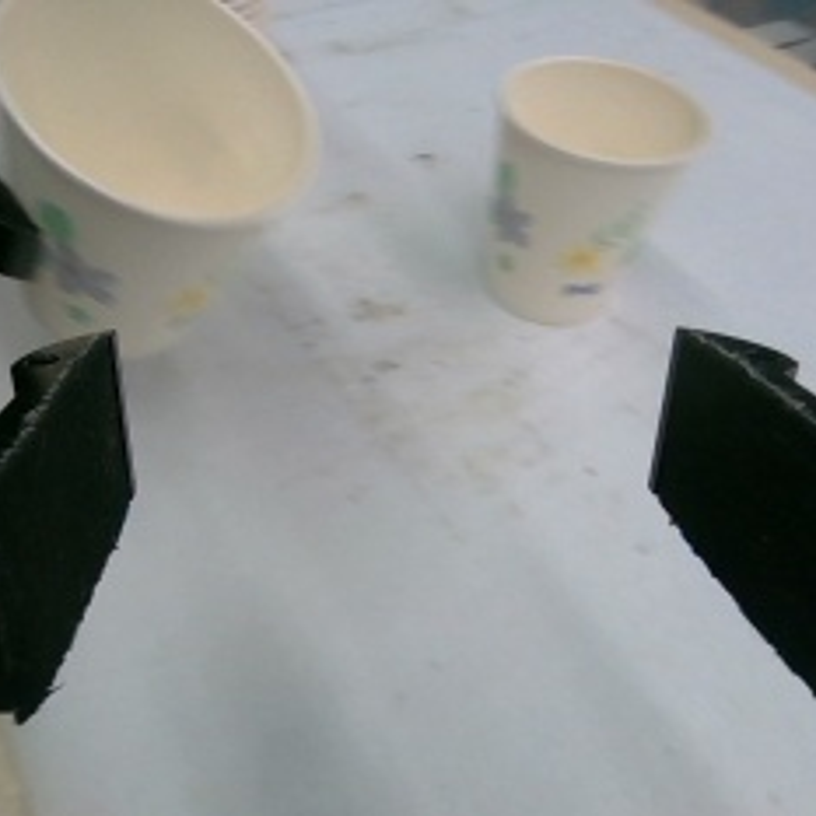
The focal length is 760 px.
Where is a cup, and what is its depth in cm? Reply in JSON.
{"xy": [604, 131], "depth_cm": 29.2}
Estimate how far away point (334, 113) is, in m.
0.402
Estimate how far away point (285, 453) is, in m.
0.264
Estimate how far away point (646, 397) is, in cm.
28.7
